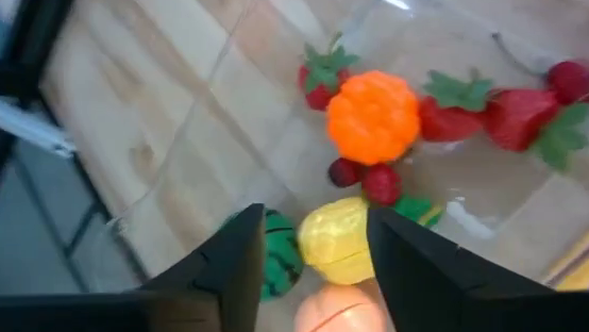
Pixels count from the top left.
Which one's nearer, the point at (14, 236) or the point at (224, 137)? point at (224, 137)
Camera-to-point at (470, 46) range (inches)? Roughly is fine. Digits only. 8
Is the point at (357, 3) further back in the scene than the point at (448, 327)? yes
Let me know whether the point at (21, 247) is farther from the camera than 50 in. yes
